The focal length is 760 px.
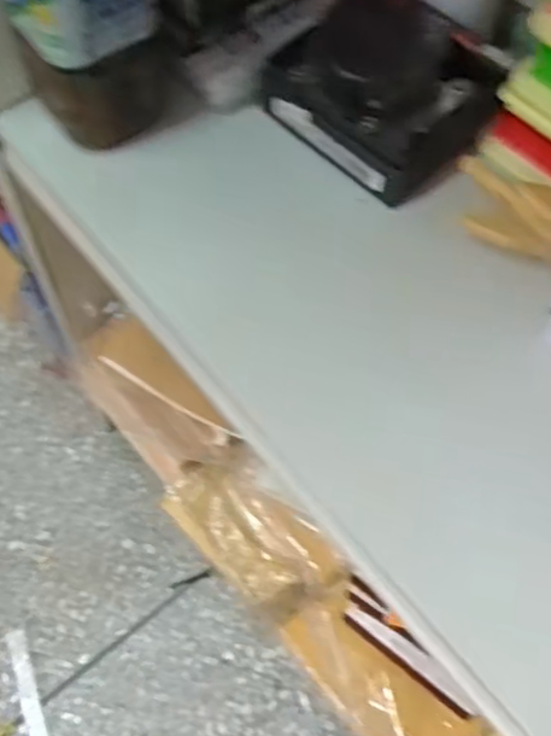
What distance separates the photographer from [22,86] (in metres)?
0.524

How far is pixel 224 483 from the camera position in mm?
796

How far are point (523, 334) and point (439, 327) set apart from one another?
0.189 feet

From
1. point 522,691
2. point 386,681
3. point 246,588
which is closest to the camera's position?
point 522,691

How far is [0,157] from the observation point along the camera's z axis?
23.00 inches

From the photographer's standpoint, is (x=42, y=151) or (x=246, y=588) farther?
(x=246, y=588)

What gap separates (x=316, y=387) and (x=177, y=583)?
570 millimetres

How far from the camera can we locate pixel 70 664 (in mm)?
959

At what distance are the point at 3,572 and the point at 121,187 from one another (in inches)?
26.10

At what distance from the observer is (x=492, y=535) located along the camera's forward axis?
0.533m

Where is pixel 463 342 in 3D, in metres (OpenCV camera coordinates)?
(0.132, -0.018, 0.539)

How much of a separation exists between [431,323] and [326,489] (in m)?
0.137

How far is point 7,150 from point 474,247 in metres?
0.349

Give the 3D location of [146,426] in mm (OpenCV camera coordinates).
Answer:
(-139, 63, 817)

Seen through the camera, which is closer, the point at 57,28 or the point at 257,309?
the point at 57,28

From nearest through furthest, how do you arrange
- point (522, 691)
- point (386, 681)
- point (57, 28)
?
point (57, 28)
point (522, 691)
point (386, 681)

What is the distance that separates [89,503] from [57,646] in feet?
0.624

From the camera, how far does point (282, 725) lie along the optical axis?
3.047 feet

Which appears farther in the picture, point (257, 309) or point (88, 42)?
point (257, 309)

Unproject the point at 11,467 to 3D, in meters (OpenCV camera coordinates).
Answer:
(-0.366, 0.138, 1.048)

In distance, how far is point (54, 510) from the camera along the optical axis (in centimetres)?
104.0

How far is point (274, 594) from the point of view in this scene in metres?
0.779

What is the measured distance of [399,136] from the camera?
0.513m
